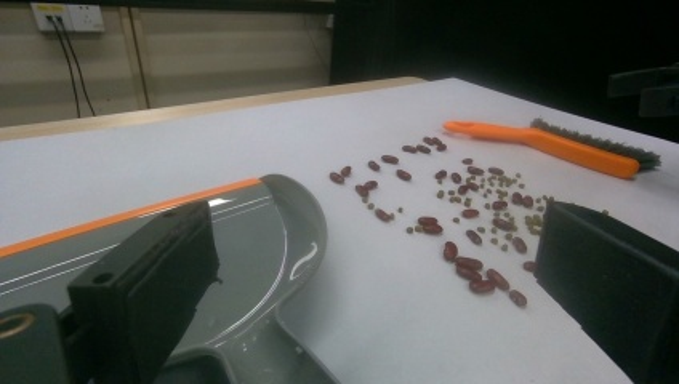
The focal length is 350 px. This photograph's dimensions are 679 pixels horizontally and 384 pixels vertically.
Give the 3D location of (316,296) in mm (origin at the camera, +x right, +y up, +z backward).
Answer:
(-12, -59, -193)

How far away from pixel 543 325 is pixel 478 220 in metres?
0.097

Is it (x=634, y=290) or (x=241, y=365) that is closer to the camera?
(x=634, y=290)

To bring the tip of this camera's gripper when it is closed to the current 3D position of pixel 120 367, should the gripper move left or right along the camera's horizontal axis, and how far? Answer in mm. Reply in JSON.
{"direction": "left", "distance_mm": 47}

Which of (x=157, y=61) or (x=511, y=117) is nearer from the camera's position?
(x=511, y=117)

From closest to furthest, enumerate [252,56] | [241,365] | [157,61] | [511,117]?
[241,365] < [511,117] < [157,61] < [252,56]

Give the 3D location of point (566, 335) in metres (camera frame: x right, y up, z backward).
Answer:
(0.124, -0.079, -0.187)

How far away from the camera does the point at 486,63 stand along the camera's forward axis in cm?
99.0

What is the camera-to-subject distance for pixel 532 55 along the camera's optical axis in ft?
2.798

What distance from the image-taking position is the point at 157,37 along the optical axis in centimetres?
127.2

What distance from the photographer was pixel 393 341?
17.4 centimetres

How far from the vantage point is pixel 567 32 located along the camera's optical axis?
775 mm

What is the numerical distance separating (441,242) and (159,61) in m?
1.410

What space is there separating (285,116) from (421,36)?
989 mm

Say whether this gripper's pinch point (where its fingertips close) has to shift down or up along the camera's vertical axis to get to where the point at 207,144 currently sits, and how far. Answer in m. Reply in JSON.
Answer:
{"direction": "up", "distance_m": 0.052}

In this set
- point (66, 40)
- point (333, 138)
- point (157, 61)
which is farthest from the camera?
point (157, 61)

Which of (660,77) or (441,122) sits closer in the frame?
(660,77)

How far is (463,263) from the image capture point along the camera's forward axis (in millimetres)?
225

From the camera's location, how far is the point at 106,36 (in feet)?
3.838

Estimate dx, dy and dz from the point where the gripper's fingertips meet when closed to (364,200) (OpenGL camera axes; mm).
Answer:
(10, -1, -167)

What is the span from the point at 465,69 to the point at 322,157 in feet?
2.950

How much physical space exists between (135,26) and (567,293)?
1491 millimetres

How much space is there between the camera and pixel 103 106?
1.257m

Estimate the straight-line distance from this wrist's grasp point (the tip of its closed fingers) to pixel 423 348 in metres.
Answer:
0.099

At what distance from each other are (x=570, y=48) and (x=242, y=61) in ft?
4.002

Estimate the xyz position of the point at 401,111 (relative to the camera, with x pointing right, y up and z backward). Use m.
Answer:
(0.088, 0.112, -0.485)

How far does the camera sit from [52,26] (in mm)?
1067
